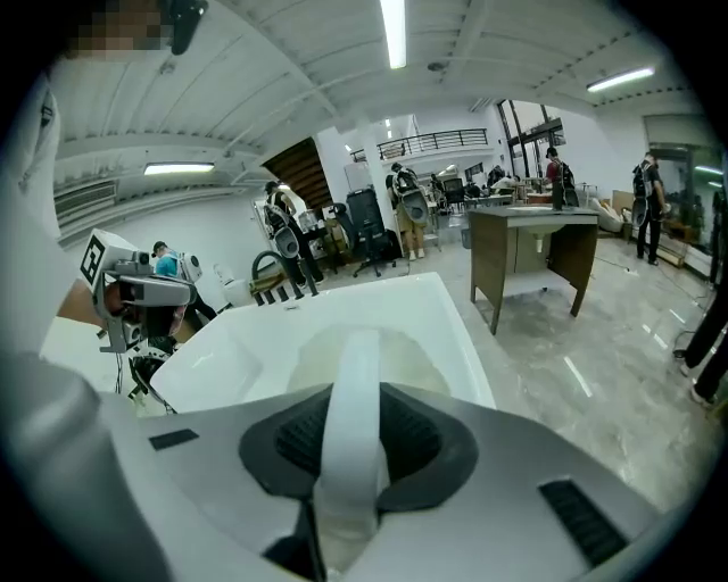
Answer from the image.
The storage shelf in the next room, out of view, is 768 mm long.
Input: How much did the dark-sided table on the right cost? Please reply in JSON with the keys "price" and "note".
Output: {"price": null, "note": "The price can't be told from the photo."}
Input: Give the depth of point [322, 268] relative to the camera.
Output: 3.21 meters
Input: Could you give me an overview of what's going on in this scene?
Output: This is a fisheye view of a bright indoor workspace with a glossy floor, ceiling lights and a railing on an upper level. Several people are standing around the room, many with gear on their backs, near desks and tables. In front of the camera is a white basin, with a grey gripper-like device at the bottom of the view.
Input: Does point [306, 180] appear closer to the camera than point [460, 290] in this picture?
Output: No
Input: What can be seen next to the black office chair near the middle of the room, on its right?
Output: A person in light-coloured shorts with gear on their back is standing to the right of the chair.
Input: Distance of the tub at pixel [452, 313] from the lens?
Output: 0.44 meters
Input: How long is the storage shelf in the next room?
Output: 768 mm
